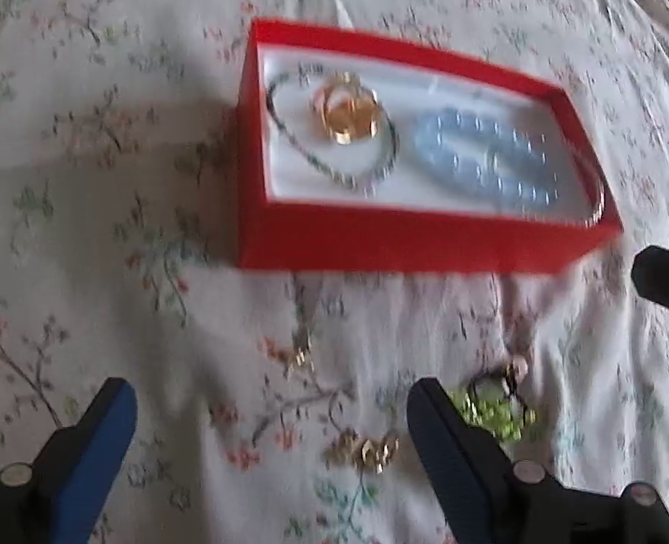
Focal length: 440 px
<question>Checking: how far is pixel 181,233 from my camera right now?</question>
<answer>Pixel 181,233 lies at roughly 6.8 inches from the camera.</answer>
<question>How far do you reckon pixel 181,233 is from pixel 95,313?</question>
<answer>A string stretched from pixel 181,233 to pixel 95,313 would measure 1.9 inches.</answer>
<question>Which is nearer to the camera, would you say: pixel 106,116 or pixel 95,313?</question>
<answer>Of pixel 106,116 and pixel 95,313, the camera is closer to pixel 95,313.</answer>
<question>In terms of distance to the camera, which is greater: pixel 184,142 or pixel 3,327?</question>
<answer>Out of pixel 184,142 and pixel 3,327, the one further from the camera is pixel 184,142.</answer>
<question>How far from pixel 184,142 is pixel 3,327?</question>
<answer>The distance of pixel 3,327 from pixel 184,142 is about 4.5 inches.</answer>
<question>How far is pixel 348,397 from where the picture was taken?</question>
<answer>Looking through the camera, pixel 348,397 is about 6.9 inches away.</answer>
